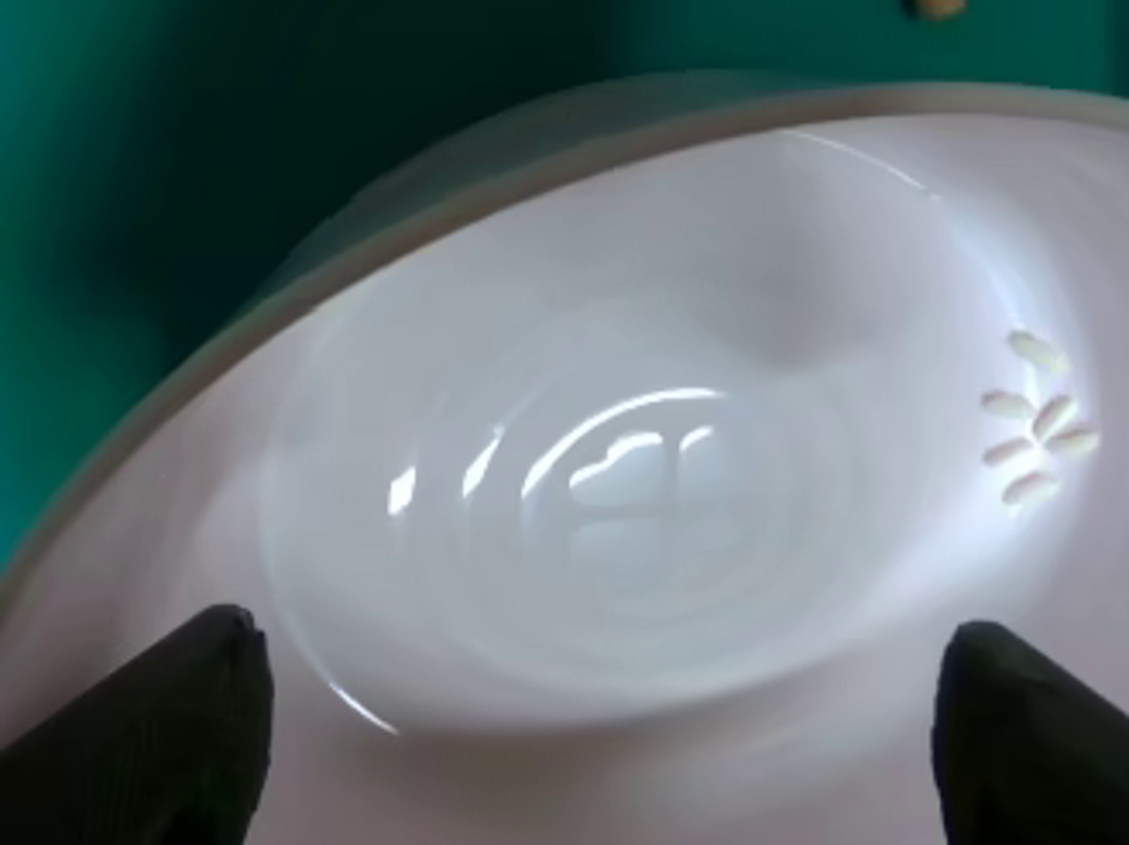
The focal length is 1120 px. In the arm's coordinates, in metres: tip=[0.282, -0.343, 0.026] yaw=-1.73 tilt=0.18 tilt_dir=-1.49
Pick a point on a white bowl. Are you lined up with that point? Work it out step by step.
White bowl: at (674, 458)
Spot straight below the gripper: (550, 464)
Gap right in the image ~ 0.014 m
Gap up in the image ~ -0.001 m
Image right, in the arm's axes = (cos(yaw), sin(yaw)) = (cos(-1.73), sin(-1.73)) = (-0.159, -0.987)
Image up, in the arm's axes = (-sin(yaw), cos(yaw)) = (0.987, -0.159)
Move = gap right * image right + gap up * image up = 0.014 * (-0.159, -0.987) + (-0.001) * (0.987, -0.159) = (-0.003, -0.014) m
Goal = tip + move = (0.282, -0.343) + (-0.003, -0.014) = (0.279, -0.357) m
Distance to move = sqrt((-0.003)**2 + (-0.014)**2) = 0.014 m
Lined up (within 0.02 m)? 0.014 < 0.02, so yes
